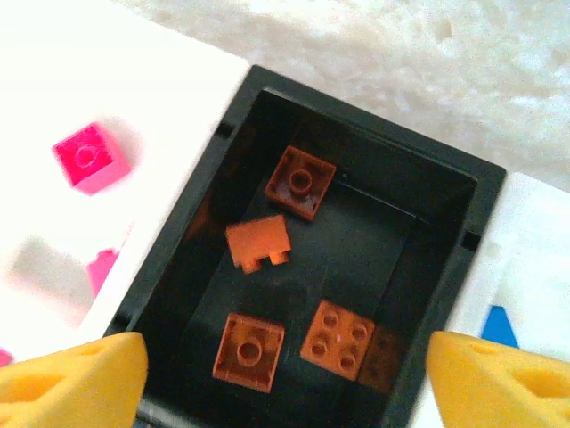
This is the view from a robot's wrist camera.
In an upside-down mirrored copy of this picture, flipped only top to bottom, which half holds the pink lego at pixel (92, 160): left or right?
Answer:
Left
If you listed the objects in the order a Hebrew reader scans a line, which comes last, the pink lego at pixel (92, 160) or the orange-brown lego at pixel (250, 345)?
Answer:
The pink lego
